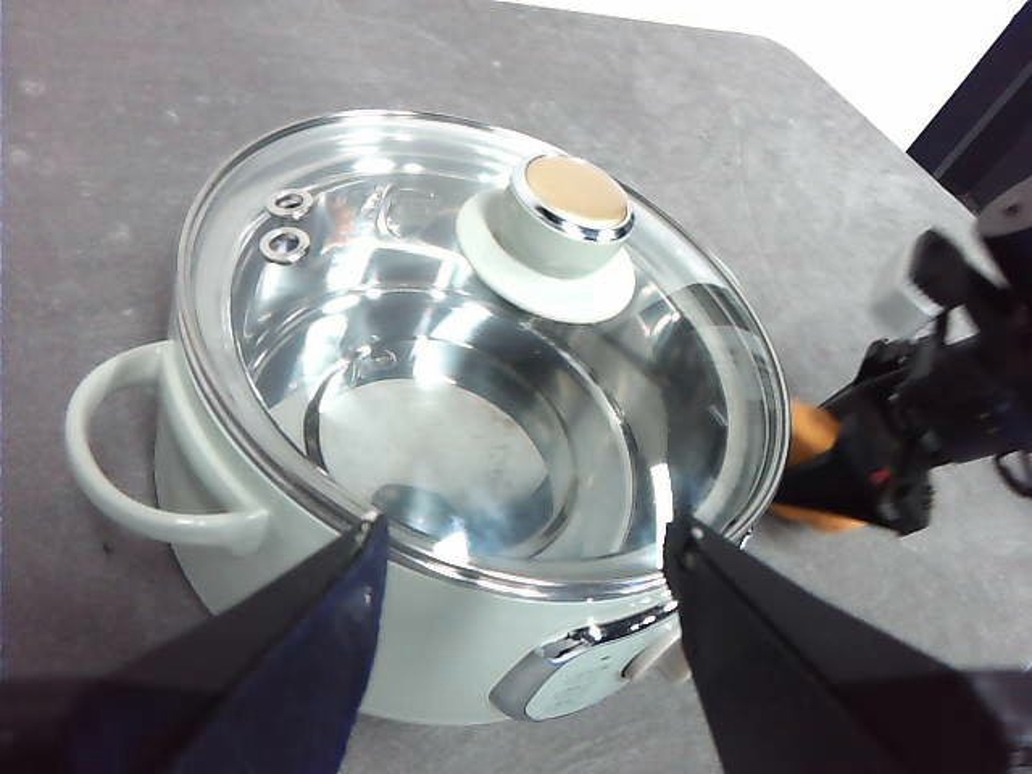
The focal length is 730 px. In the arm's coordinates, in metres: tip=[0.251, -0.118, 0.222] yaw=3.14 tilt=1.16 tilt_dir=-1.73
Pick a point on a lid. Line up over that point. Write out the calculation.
Lid: at (384, 266)
Going straight down, the gripper lands: below the image
Offset right in the image ≈ -0.033 m
Offset up in the image ≈ 0.206 m
Image right, in the arm's axes = (cos(yaw), sin(yaw)) = (cos(3.14), sin(3.14)) = (-1.000, 0.002)
Image up, in the arm's axes = (-sin(yaw), cos(yaw)) = (-0.002, -1.000)
Move = offset right × image right + offset up × image up = -0.033 × (-1.000, 0.002) + 0.206 × (-0.002, -1.000) = (0.033, -0.206) m
Goal = tip + move = (0.251, -0.118) + (0.033, -0.206) = (0.284, -0.324) m
Length of the move = √(0.033² + (-0.206)²) = 0.209 m
Lined up before moving (within 0.02 m)? 0.209 ≥ 0.02, so no
